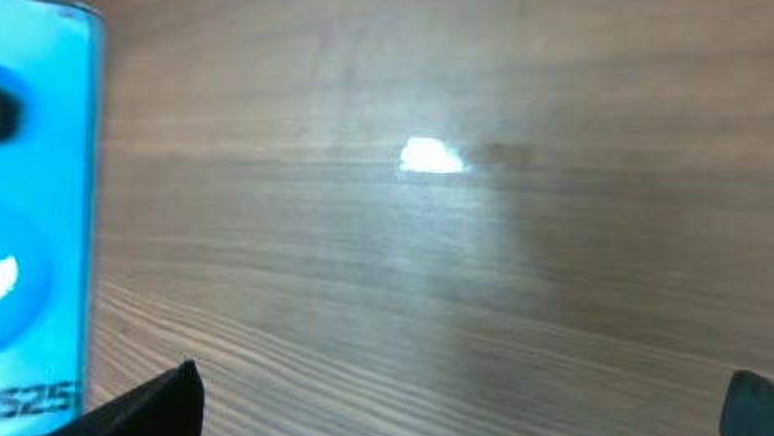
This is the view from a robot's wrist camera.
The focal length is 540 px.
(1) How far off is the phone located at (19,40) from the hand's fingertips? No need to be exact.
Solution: 0.18 m
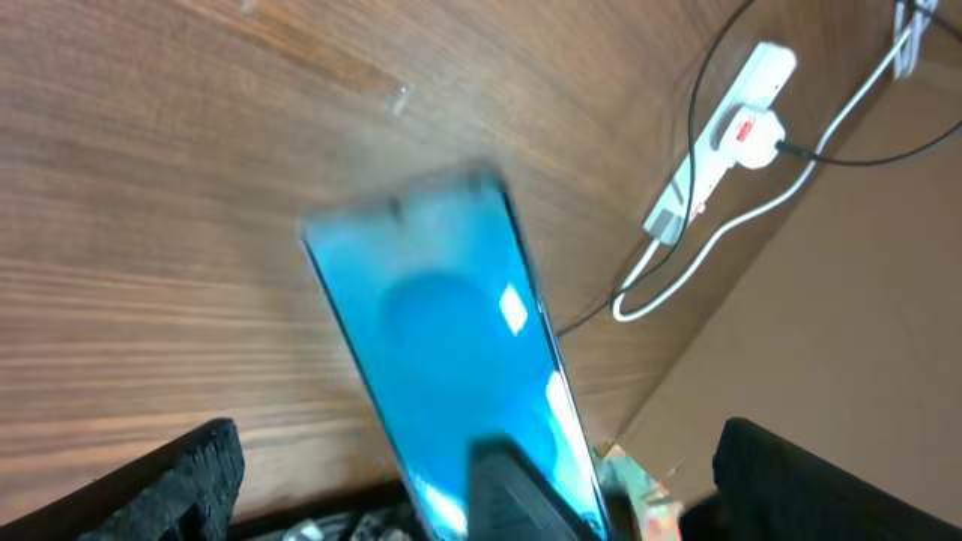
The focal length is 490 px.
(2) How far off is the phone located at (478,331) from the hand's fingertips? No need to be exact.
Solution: 0.07 m
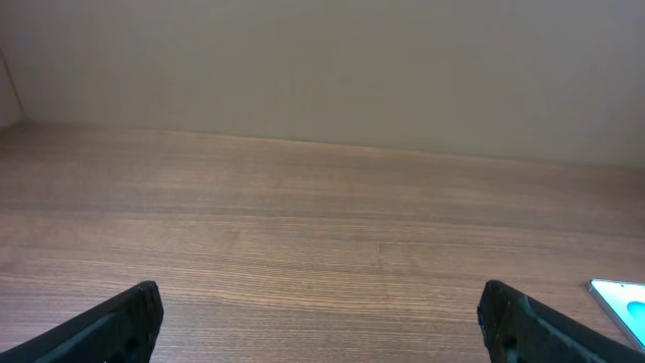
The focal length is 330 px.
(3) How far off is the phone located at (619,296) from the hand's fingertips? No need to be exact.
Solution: 0.40 m
